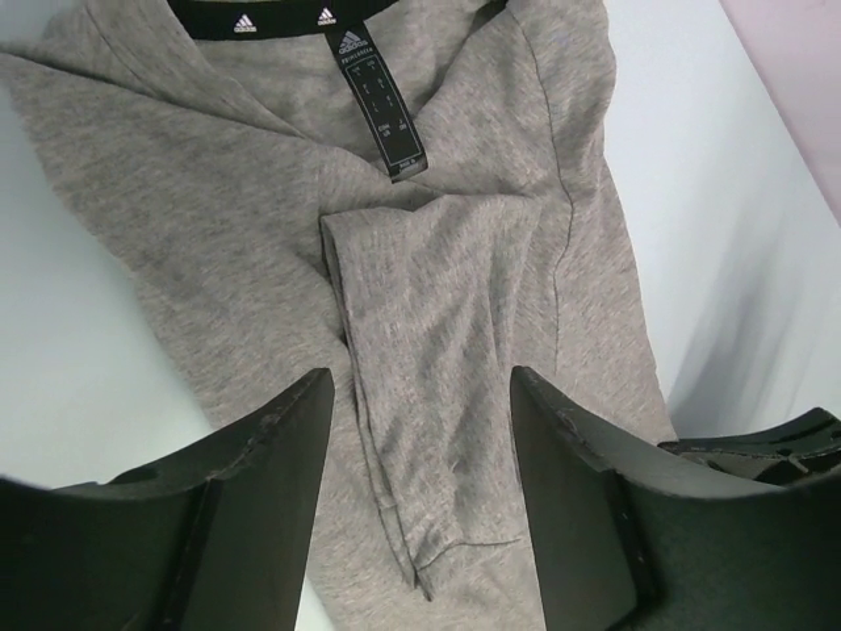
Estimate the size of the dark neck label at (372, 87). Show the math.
Real size ≈ 5.9 cm
Edges: (346, 30), (413, 174)
Size in the image = √((413 - 346)² + (174 - 30)²) = 159 px
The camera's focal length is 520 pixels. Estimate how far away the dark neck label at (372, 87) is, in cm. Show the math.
Depth = focal length × real size / size in the image = 520 × 5.9 / 159 = 19.3 cm
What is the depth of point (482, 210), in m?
0.229
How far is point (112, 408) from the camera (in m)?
0.174
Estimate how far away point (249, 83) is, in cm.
17.9
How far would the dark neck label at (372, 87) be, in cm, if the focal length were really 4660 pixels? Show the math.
Depth = focal length × real size / size in the image = 4660 × 5.9 / 159 = 172.9 cm
